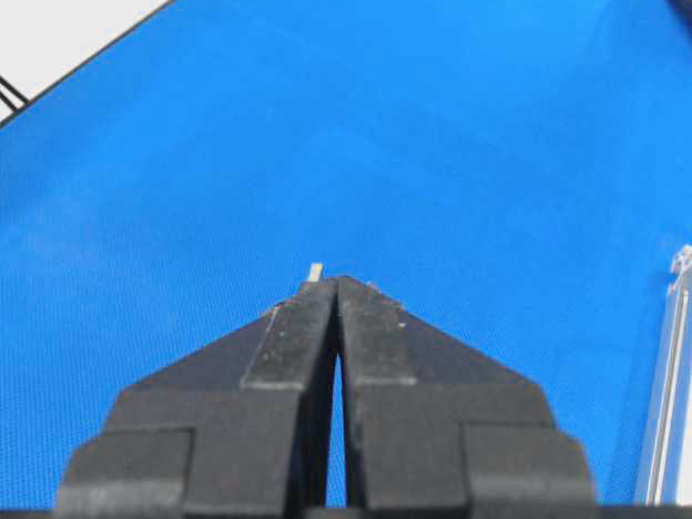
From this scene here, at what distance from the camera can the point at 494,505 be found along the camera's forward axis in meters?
0.08

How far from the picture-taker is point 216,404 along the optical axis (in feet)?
0.29

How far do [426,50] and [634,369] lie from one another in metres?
0.20

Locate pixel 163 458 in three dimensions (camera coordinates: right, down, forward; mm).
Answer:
(-20, 22, 78)

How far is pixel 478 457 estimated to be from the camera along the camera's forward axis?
3.09 inches

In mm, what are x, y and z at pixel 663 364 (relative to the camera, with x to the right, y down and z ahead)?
(121, 40, 274)

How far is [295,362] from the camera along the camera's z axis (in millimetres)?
104

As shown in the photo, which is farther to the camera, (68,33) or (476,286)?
(68,33)

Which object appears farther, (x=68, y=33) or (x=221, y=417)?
(x=68, y=33)

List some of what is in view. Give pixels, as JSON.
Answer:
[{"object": "plug", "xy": [315, 272]}]

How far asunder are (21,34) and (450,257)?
22.9 cm

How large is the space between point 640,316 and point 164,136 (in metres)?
0.21

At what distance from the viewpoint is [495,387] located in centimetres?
9.2

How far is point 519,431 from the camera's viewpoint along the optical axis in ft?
0.27

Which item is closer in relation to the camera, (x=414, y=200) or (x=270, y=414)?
(x=270, y=414)

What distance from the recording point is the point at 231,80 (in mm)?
345

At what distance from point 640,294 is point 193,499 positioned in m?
0.26

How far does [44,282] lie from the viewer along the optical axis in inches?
9.98
